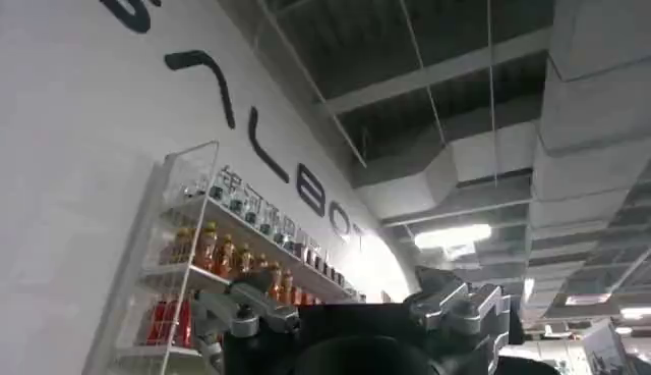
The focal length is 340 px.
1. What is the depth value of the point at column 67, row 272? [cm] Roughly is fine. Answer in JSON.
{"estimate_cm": 128}
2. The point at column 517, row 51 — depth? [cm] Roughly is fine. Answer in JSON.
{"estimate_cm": 316}
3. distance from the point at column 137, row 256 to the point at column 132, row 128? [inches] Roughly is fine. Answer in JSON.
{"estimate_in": 26}
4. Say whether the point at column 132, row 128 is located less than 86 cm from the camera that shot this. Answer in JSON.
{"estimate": false}
